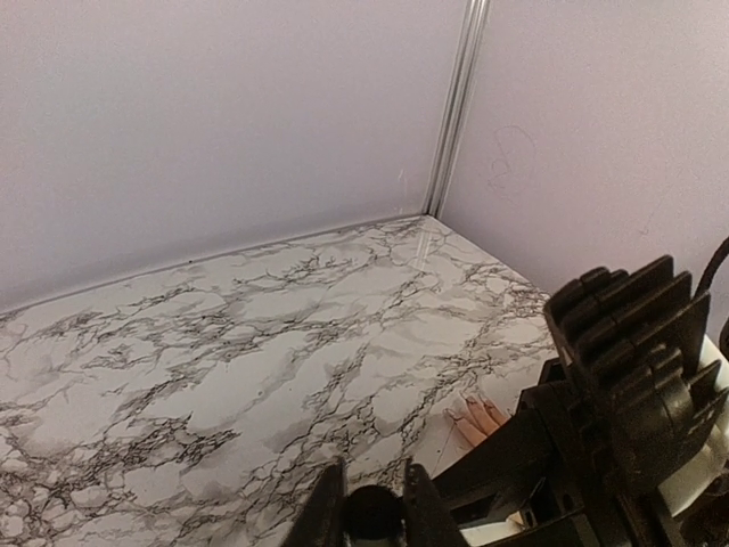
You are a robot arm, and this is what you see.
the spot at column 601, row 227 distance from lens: 58.3 cm
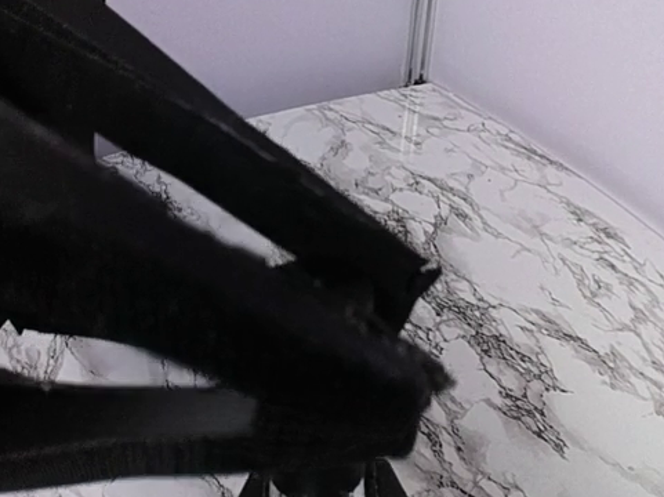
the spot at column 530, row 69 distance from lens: 60.8 cm
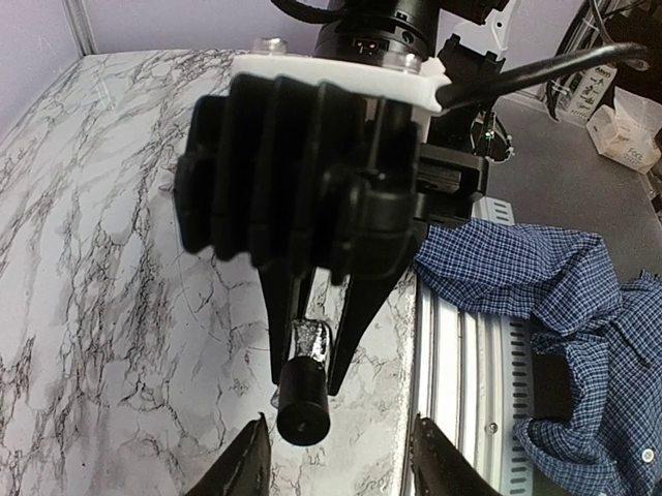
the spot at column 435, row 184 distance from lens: 12.0 cm
